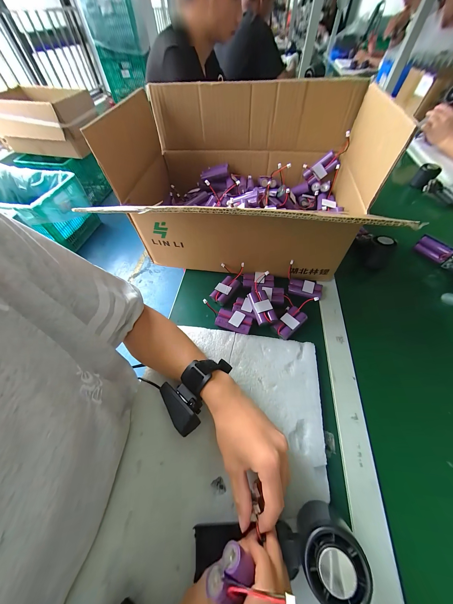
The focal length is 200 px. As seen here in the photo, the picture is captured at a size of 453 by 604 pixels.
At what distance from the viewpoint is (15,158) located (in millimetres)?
1549

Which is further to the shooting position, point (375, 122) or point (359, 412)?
point (375, 122)

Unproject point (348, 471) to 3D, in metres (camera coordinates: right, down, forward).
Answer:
(0.161, 0.223, 0.260)

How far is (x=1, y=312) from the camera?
6.03 inches

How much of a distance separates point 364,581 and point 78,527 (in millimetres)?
262

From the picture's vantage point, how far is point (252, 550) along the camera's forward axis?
0.178 metres

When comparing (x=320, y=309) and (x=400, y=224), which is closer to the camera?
(x=400, y=224)

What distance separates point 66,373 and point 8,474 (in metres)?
0.074

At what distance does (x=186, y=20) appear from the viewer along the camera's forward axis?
0.650 meters

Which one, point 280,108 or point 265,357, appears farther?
point 280,108

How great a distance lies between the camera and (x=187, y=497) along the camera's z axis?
241 mm

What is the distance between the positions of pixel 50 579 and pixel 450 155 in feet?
4.740

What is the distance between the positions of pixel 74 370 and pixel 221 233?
0.951 ft

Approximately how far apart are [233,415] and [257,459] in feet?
0.151

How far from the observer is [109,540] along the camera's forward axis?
0.698 ft

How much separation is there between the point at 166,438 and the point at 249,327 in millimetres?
209

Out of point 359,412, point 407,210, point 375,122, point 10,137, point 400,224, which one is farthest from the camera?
point 10,137

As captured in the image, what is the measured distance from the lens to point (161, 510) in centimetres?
23.3

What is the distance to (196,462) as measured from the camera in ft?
0.856

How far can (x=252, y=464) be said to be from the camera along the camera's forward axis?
0.199 metres

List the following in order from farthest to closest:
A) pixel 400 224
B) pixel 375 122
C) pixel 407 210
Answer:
pixel 407 210, pixel 375 122, pixel 400 224

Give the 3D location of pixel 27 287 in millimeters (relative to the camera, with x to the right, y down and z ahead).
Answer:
(-168, -12, 165)

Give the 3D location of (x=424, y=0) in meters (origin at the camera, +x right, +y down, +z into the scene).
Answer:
(0.866, -1.317, 0.859)
